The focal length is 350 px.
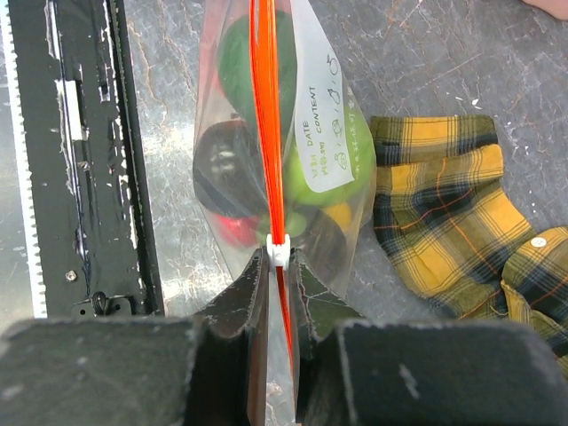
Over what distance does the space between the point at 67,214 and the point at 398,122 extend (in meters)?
0.38

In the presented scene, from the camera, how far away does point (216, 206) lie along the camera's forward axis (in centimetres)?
22.6

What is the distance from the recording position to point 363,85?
378 millimetres

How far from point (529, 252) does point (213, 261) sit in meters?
0.33

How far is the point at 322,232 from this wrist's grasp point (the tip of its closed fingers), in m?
0.07

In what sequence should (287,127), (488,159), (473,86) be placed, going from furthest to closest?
(473,86)
(488,159)
(287,127)

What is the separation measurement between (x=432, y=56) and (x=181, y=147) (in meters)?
0.29

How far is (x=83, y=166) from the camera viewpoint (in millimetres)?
392

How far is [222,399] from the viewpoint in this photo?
0.04 meters

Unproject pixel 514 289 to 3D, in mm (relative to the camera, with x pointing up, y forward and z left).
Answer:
(-71, 322, -216)

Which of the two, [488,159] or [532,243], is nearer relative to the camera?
[488,159]

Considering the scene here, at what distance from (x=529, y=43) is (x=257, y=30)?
38.2cm

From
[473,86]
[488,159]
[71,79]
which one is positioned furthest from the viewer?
[71,79]

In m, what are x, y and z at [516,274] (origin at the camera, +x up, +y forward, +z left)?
(-0.060, 0.343, -0.232)

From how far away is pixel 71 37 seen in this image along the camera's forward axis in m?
0.40

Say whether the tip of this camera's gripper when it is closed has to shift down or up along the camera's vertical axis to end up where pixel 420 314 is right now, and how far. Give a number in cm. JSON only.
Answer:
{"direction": "down", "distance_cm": 8.9}

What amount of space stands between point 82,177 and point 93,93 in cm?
9.8

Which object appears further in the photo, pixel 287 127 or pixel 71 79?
pixel 71 79

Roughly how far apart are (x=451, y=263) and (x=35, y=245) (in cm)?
45.8

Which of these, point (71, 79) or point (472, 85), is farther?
point (71, 79)

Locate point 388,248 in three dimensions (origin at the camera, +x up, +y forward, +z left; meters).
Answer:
(-0.037, 0.366, -0.110)

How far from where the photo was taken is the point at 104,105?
39.5 cm

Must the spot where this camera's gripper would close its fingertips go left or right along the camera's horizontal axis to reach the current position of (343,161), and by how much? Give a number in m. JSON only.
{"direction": "right", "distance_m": 0.037}

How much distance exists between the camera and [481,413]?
0.03 meters

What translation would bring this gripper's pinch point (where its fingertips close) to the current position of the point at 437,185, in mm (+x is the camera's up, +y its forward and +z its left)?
(43, 160, -139)

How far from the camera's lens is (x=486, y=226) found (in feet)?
1.17

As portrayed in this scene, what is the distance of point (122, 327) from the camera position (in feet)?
0.11
